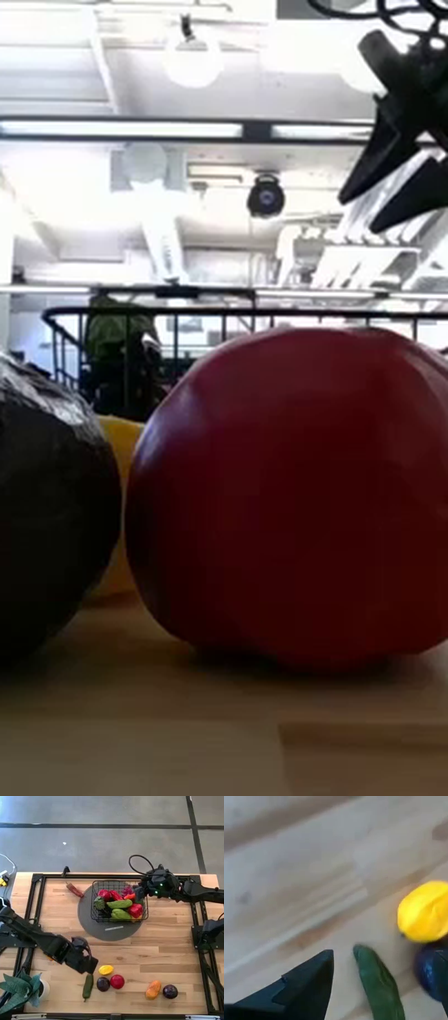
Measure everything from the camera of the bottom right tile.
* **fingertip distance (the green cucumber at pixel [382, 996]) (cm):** 13
